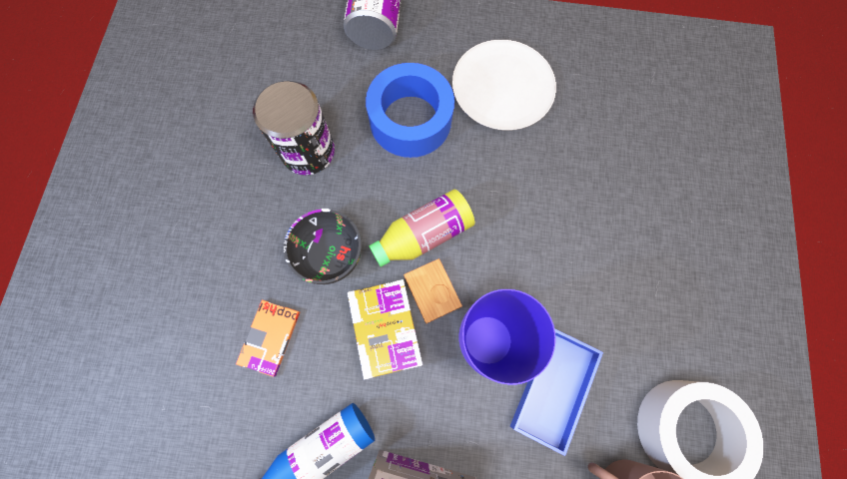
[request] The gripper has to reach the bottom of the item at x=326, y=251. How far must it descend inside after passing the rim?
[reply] Roughly 4.0 cm.
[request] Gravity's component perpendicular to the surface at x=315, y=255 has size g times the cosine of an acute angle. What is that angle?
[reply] Roughly 0°.
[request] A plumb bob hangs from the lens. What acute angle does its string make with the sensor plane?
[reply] Roughly 75°.
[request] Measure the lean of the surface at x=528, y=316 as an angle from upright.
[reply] Roughly 5°.
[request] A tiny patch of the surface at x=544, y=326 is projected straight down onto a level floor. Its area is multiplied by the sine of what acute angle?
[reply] Roughly 1°.
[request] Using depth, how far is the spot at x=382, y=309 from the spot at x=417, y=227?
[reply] Roughly 10.5 cm.
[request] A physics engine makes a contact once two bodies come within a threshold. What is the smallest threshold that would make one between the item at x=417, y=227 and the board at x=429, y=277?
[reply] Roughly 1.3 cm.
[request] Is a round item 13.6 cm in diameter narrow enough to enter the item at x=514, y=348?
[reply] Nope.
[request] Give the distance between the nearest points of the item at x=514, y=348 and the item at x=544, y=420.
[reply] Roughly 2.9 cm.
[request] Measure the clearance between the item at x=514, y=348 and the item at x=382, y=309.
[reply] Roughly 4.7 cm.
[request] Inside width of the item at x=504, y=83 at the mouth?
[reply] Roughly 14.5 cm.
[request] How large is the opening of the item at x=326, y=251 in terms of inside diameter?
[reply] Roughly 8.5 cm.
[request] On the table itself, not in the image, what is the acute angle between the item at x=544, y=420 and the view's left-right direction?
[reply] Roughly 64°.
